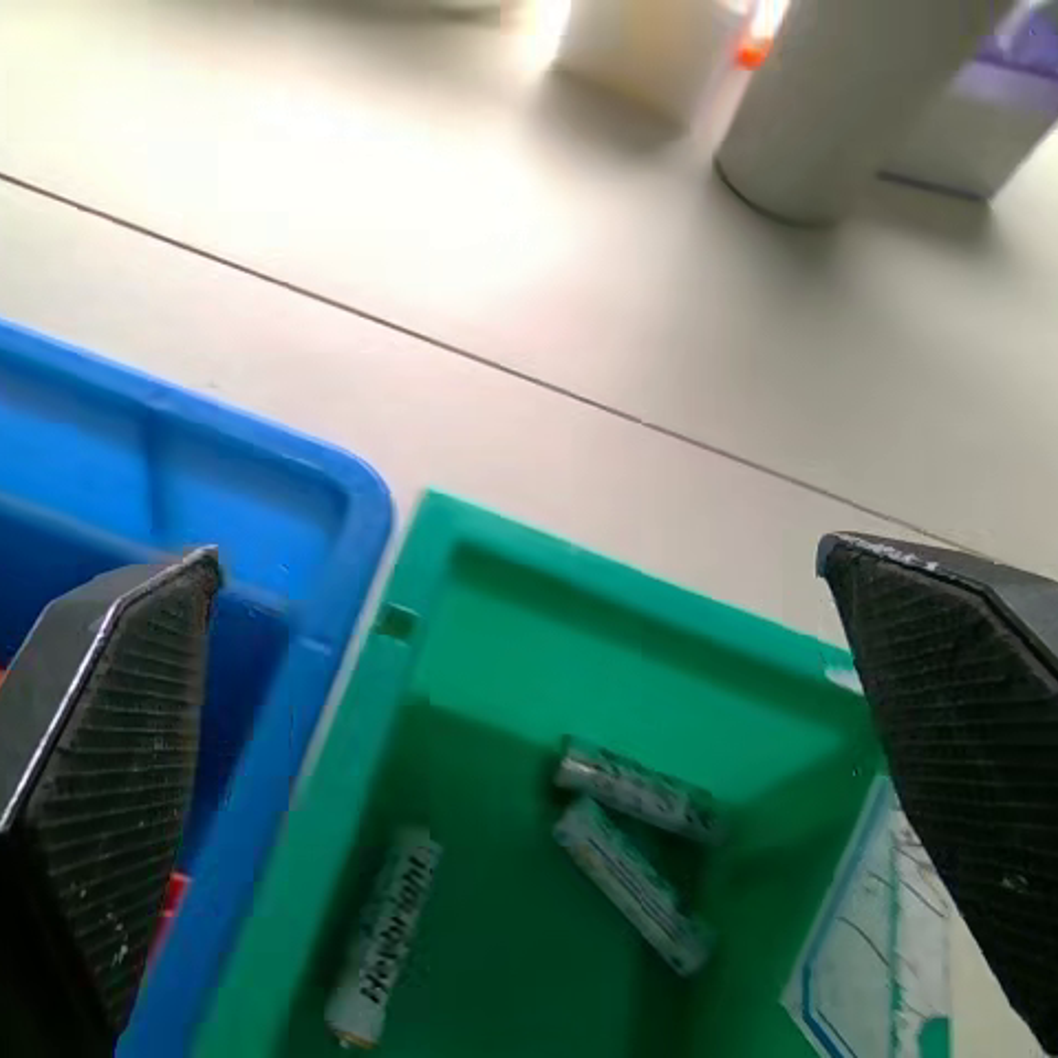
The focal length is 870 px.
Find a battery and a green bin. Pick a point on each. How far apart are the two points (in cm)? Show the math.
Battery: at (378, 953), depth ≈ 18.9 cm
Green bin: at (534, 673), depth ≈ 20.6 cm
Offset across the image ≈ 6.9 cm
Depth offset = 20.6 - 18.9 = 1.7 cm
Straight-line distance = √(offset across the image² + depth offset²) = √(6.9² + 1.7²) = 7.1 cm
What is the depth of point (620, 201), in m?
0.380
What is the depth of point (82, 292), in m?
0.281
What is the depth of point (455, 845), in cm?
21.2
